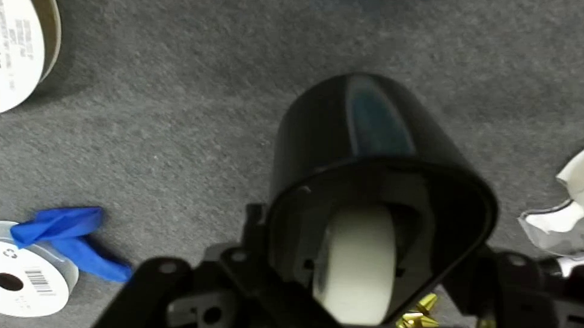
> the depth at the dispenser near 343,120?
5.6 inches.
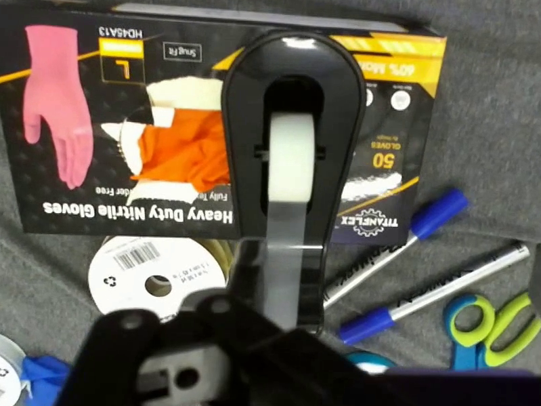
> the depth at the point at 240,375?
4.0 inches.
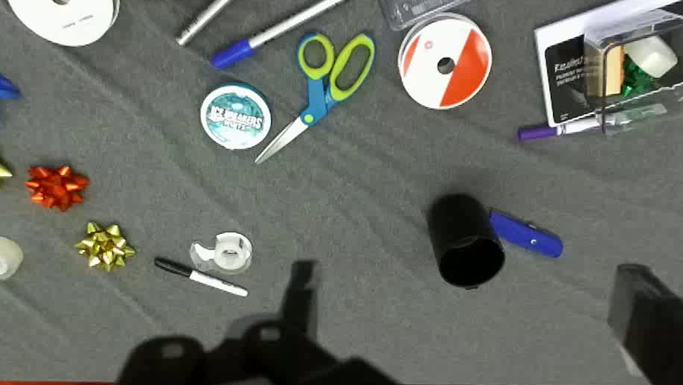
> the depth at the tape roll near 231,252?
30.0 inches.
